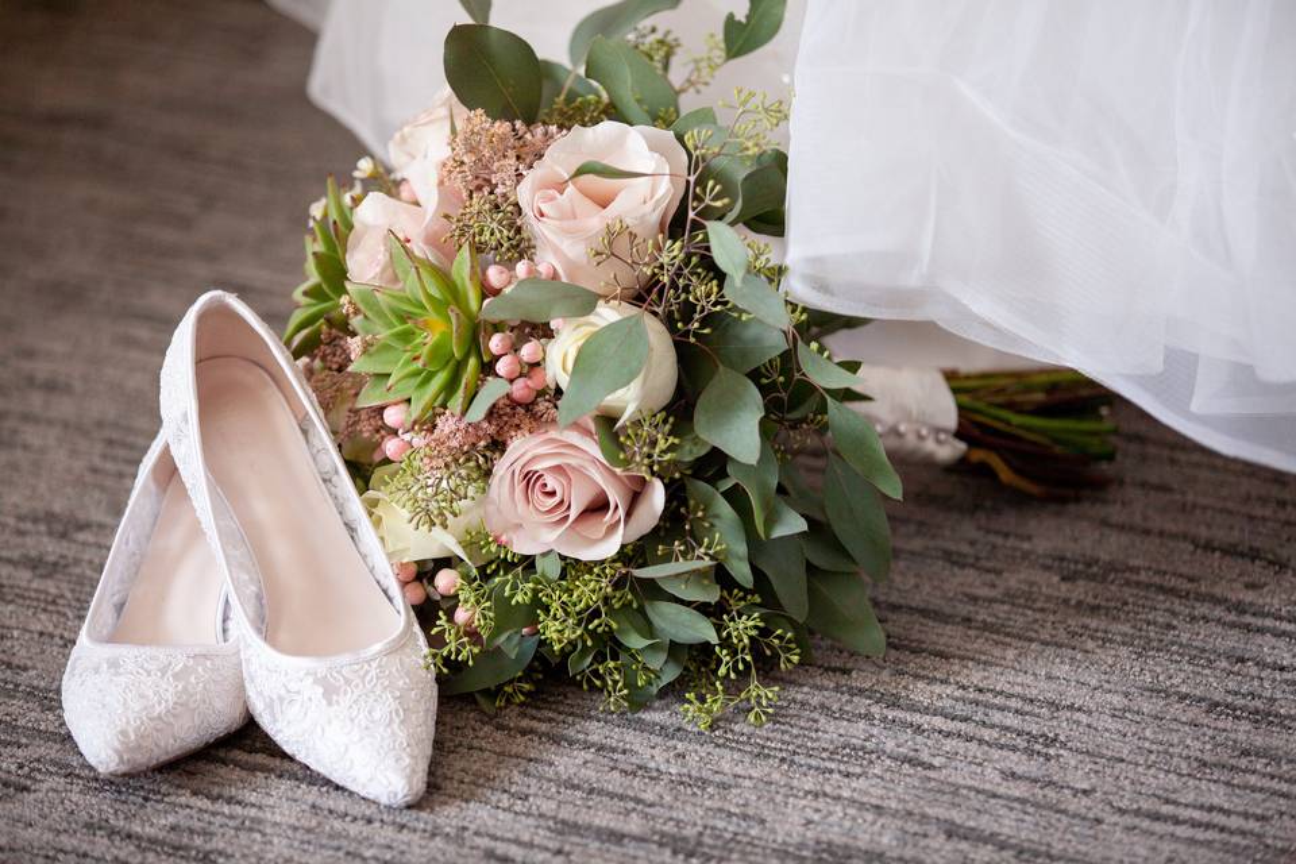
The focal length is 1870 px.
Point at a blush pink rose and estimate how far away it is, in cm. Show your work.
Pixel: (569, 497)
Endpoints: (489, 485), (660, 510)
Size in the image = √((660 - 489)² + (510 - 485)²) = 173 px
Real size ≈ 7.0 cm
Distance from the camera = focal length × real size / size in the image = 1870 × 7.0 / 173 = 75.7 cm
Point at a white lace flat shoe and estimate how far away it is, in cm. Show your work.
Pixel: (296, 559)
Endpoints: (199, 300), (393, 802)
Size in the image = √((393 - 199)² + (802 - 300)²) = 538 px
Real size ≈ 23.5 cm
Distance from the camera = focal length × real size / size in the image = 1870 × 23.5 / 538 = 81.7 cm
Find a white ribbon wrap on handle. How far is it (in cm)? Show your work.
Pixel: (911, 413)
Endpoints: (866, 366), (957, 461)
Size in the image = √((957 - 866)² + (461 - 366)²) = 132 px
Real size ≈ 6.9 cm
Distance from the camera = focal length × real size / size in the image = 1870 × 6.9 / 132 = 97.8 cm
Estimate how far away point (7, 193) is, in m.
1.280
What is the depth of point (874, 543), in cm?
80.1
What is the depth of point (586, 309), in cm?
73.8
